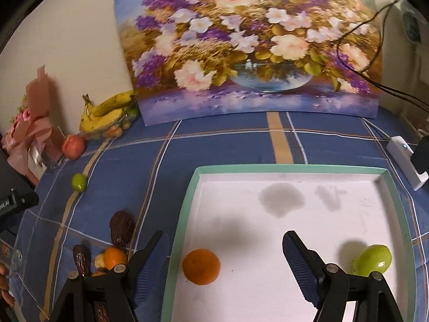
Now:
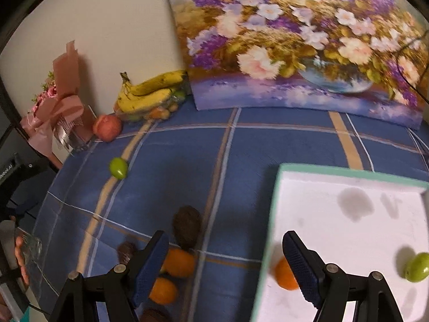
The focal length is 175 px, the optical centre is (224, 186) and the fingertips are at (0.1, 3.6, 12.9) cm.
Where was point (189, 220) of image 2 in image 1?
[119, 223]
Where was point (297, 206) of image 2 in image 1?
[214, 206]
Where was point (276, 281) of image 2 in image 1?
[186, 276]
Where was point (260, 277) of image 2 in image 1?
[168, 272]
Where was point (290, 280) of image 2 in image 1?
[201, 275]
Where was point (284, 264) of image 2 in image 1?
[195, 261]
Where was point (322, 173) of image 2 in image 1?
[242, 172]
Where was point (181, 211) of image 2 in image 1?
[114, 216]
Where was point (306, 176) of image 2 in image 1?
[224, 177]
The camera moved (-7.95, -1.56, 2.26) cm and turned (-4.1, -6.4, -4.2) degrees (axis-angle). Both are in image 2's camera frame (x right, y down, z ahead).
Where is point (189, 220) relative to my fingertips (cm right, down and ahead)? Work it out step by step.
Same point in image 1: (119, 223)
Lens distortion: too large to triangulate
Depth ≈ 19.8 cm
Right of the camera ≈ -4.1 cm
Down from the camera ≈ 4.0 cm
From the fingertips = (right, down, depth) - fingertips = (-4.1, 4.0, 19.8) - (0.1, 3.6, 12.9) = (-4.2, 0.4, 6.9) cm
Between the fingers? no
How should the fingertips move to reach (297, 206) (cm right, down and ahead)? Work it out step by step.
Same point in image 1: (214, 206)
Lens distortion: too large to triangulate
Depth ≈ 20.5 cm
Right of the camera ≈ 9.2 cm
Down from the camera ≈ 2.5 cm
From the fingertips = (right, down, depth) - fingertips = (9.2, 2.5, 20.5) - (0.1, 3.6, 12.9) = (9.1, -1.1, 7.6) cm
Between the fingers? no
